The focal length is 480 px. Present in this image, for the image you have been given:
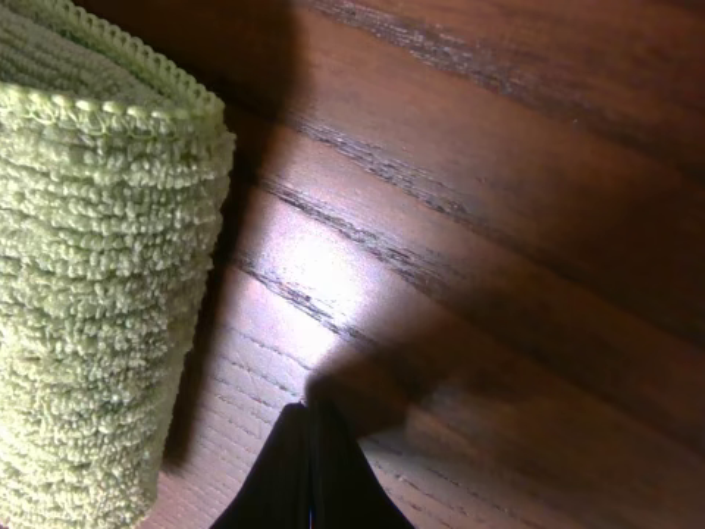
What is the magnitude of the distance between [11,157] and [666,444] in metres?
0.10

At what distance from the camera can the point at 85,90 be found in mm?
65

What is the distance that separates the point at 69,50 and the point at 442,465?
95 millimetres

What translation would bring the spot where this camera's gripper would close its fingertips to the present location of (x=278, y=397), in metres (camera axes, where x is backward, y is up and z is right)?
(-0.005, 0.006, -0.006)

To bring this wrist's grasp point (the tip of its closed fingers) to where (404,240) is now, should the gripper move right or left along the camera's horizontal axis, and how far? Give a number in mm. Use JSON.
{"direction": "right", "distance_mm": 18}

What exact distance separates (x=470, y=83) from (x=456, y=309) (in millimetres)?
34

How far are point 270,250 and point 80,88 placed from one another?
0.04m

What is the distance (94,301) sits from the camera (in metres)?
0.07

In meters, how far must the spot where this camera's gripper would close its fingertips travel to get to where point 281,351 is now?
0.02

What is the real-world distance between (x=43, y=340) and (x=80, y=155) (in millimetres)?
31

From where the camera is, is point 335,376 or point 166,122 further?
point 335,376

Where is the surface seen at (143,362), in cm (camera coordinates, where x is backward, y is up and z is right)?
(-7.6, -1.6, -3.5)

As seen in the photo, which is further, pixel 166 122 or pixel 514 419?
pixel 514 419

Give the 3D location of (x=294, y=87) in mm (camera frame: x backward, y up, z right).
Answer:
(-74, 28, -9)

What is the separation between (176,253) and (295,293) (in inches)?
1.01

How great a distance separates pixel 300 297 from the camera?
0.09 metres

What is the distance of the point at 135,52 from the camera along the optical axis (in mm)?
73

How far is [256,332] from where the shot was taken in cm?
9.5

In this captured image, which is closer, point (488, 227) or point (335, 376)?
point (488, 227)

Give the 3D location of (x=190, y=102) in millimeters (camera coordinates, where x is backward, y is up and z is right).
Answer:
(-67, 24, -24)

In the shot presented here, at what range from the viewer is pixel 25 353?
7.0 cm

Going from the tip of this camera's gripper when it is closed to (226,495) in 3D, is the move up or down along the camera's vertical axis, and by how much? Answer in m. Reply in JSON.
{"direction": "down", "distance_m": 0.025}

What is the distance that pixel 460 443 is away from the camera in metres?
0.09

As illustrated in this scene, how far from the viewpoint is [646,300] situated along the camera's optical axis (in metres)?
0.07

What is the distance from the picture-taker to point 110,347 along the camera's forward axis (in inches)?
2.83
